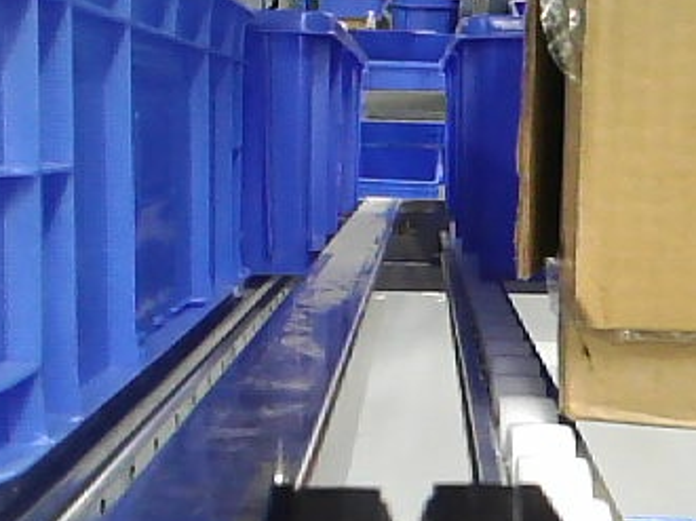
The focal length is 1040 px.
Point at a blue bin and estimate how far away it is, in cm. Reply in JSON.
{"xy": [481, 64], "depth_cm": 65.4}
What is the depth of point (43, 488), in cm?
31.0
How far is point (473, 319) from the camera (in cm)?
57.7
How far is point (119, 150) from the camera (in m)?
0.36
